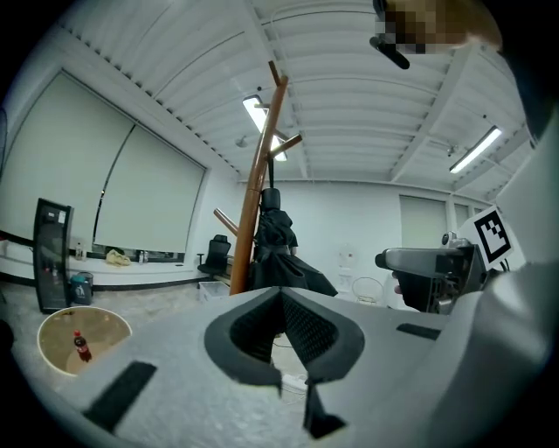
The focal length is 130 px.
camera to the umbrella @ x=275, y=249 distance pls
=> 0.7 ft.
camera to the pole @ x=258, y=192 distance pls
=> 0.9 ft.
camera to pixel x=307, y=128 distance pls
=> 5.7 ft.
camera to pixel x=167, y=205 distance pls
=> 6.6 ft.
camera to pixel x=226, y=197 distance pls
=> 10.7 ft.
